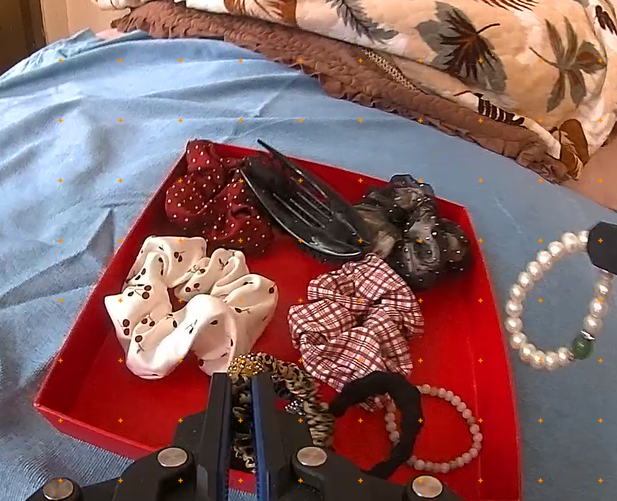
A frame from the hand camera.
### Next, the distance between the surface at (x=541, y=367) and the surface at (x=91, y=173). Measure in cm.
Roughly 40.8 centimeters.

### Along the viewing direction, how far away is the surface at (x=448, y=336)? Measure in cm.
Around 23.4 centimeters.

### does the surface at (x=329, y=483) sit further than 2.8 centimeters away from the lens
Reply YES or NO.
YES

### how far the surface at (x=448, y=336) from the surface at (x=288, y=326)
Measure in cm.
My estimate is 11.1 centimeters.

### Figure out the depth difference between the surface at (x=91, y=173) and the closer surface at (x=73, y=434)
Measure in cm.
About 15.0 centimeters further away.

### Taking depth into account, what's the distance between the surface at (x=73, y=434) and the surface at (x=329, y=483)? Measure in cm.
13.2 centimeters

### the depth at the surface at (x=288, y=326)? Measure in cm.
It's roughly 21.1 centimeters from the lens.

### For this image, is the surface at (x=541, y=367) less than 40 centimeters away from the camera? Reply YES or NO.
YES

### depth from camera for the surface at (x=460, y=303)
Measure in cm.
Somewhere near 25.7 centimeters.

